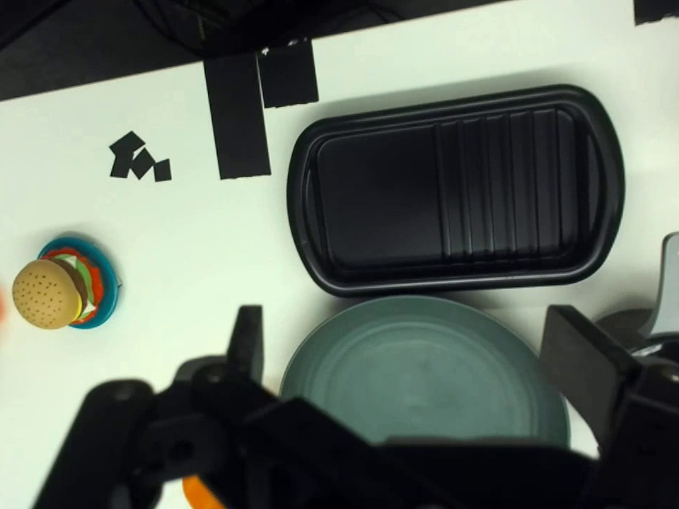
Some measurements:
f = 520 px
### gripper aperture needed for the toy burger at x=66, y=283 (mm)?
approx. 91 millimeters

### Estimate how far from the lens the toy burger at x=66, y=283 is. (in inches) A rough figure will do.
approx. 19 inches

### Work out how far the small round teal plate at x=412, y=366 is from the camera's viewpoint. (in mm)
approx. 479 millimeters

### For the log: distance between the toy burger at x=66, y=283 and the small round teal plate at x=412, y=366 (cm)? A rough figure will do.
approx. 33 centimeters

